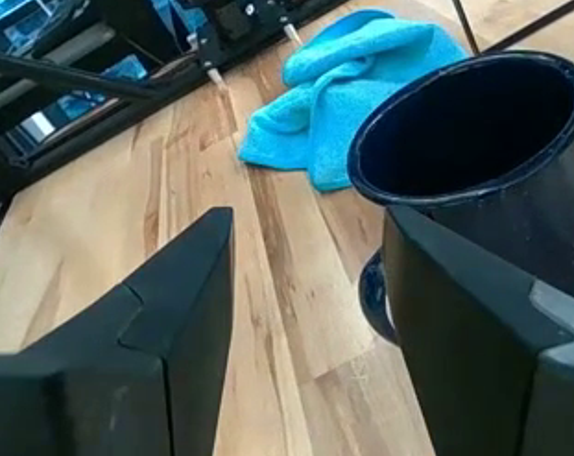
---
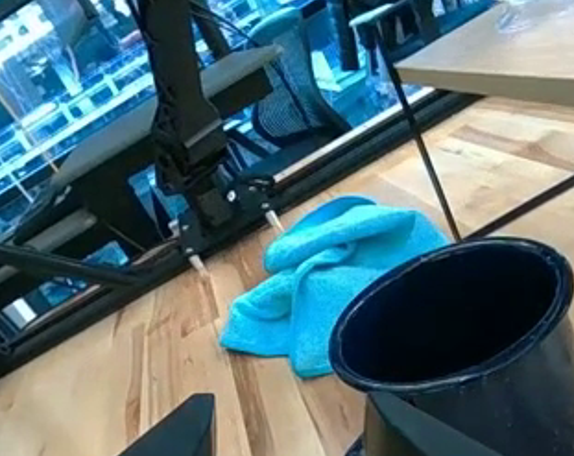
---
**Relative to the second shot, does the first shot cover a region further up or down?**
down

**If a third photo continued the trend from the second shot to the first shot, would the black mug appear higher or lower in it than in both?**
higher

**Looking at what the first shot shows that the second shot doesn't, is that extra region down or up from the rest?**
down

